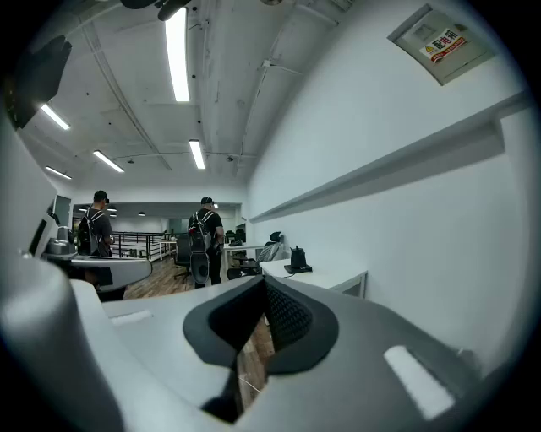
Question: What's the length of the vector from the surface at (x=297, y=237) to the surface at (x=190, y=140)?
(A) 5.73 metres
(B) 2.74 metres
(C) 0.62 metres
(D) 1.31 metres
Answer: B

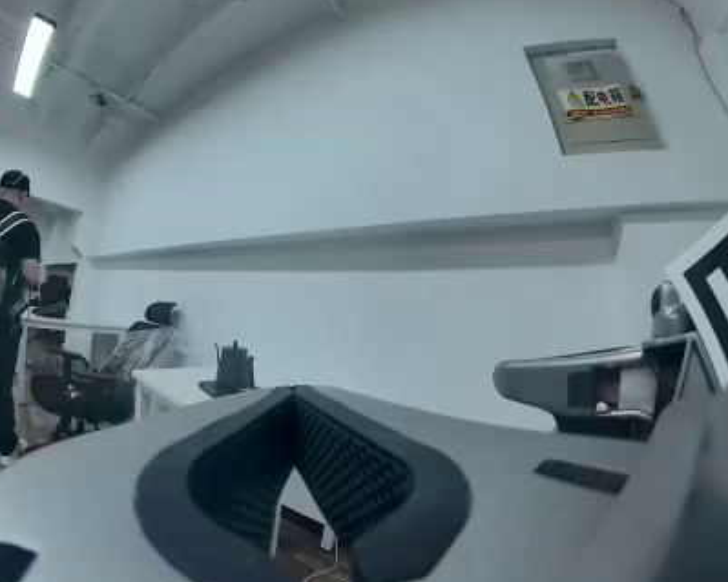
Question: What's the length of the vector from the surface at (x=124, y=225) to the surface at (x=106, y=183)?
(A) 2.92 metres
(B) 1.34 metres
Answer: B

